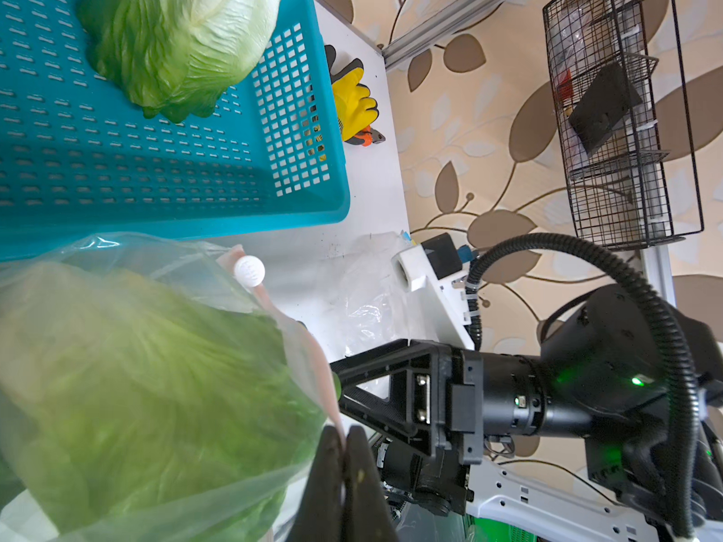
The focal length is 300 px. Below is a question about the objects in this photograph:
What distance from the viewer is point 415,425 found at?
0.666 ft

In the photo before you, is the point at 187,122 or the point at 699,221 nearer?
the point at 187,122

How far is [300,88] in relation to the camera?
34.2 centimetres

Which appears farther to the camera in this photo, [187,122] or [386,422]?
[187,122]

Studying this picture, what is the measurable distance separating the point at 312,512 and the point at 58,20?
1.196 feet

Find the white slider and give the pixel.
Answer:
(248,271)

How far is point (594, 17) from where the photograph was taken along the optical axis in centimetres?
46.9

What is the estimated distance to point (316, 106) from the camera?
339 mm

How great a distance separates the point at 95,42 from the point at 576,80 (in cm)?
59.8

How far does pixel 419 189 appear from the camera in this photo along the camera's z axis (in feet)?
2.512

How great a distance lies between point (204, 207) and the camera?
308 mm

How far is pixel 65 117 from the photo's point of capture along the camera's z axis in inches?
8.83

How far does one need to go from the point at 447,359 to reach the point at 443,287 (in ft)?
0.150

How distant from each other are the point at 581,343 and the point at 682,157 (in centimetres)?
52.7

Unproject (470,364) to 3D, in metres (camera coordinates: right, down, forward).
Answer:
(0.070, 0.057, 0.203)

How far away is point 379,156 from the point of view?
62.9 cm

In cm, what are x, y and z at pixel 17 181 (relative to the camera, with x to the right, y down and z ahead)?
(-24.3, -5.9, 19.8)

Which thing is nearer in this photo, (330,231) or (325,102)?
(325,102)
